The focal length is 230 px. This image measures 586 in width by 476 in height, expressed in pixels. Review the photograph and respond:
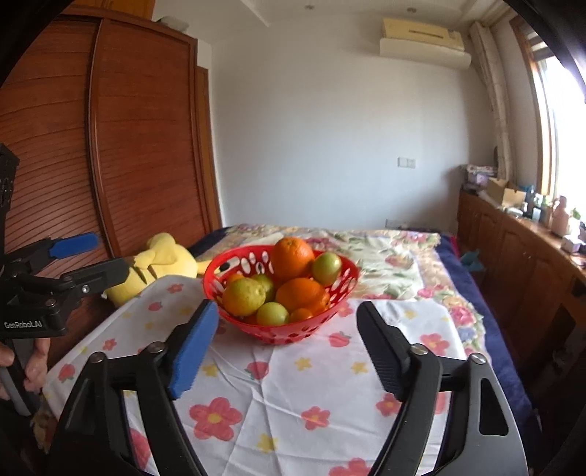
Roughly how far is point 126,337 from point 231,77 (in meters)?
2.38

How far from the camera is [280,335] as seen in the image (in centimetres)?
26.4

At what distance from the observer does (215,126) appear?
6.746 feet

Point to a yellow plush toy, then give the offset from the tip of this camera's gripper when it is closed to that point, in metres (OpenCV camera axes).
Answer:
(161, 264), offset (-0.455, 0.041, 0.599)

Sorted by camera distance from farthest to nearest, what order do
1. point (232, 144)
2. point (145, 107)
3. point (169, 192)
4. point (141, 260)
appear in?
1. point (232, 144)
2. point (169, 192)
3. point (145, 107)
4. point (141, 260)

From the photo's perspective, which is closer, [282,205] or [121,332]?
[121,332]

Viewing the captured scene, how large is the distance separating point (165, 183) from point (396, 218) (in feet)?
6.22

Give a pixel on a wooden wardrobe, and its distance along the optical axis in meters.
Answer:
[139,139], 0.794 meters

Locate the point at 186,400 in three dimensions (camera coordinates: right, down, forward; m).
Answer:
(-0.132, 0.207, 0.222)

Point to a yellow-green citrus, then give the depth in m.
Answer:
(244,297), 0.304 m

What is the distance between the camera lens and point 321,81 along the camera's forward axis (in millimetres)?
1623

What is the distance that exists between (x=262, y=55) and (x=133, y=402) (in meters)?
2.49

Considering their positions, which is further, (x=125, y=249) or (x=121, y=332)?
(x=125, y=249)

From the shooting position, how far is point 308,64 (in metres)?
1.58

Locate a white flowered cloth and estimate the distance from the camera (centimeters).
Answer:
(286, 395), 23.7 centimeters

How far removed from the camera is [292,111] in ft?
5.95

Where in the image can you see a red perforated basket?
(341, 297)

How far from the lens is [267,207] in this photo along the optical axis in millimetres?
2279

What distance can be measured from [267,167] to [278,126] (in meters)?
0.42

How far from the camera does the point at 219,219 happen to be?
2.42m

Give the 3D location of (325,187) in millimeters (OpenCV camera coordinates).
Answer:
(358, -514, 2032)

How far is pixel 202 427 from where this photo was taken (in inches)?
7.38
